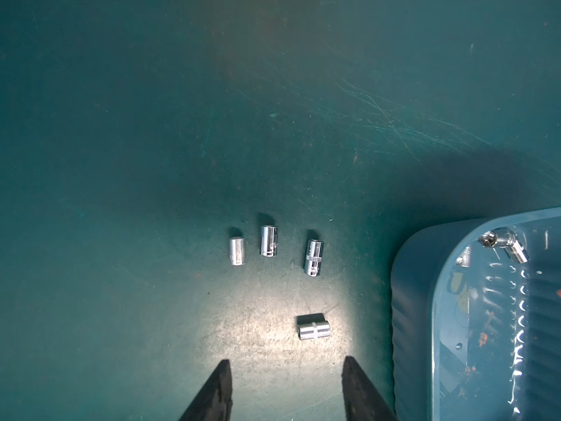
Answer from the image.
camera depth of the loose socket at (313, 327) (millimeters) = 184
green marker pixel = Not visible
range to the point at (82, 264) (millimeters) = 169
